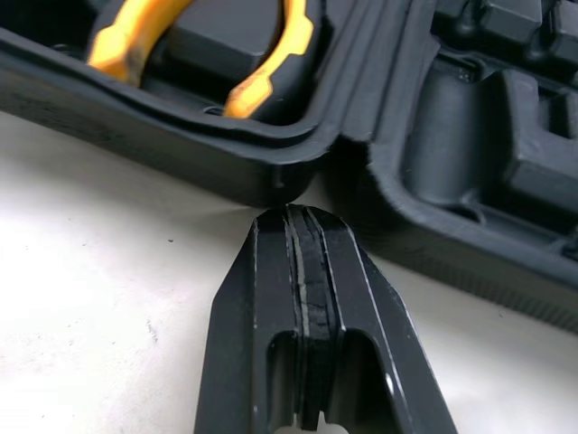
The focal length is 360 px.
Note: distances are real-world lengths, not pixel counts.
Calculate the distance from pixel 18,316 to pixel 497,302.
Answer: From pixel 18,316 to pixel 497,302 it is 4.7 inches.
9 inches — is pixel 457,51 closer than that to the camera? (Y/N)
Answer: Y
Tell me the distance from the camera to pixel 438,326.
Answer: The distance between the camera and pixel 438,326 comes out to 3.7 inches.
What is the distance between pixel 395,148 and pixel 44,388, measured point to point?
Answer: From pixel 395,148 to pixel 44,388 it is 3.6 inches.
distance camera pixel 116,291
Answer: Seen from the camera, pixel 116,291 lies at a depth of 3.4 inches.
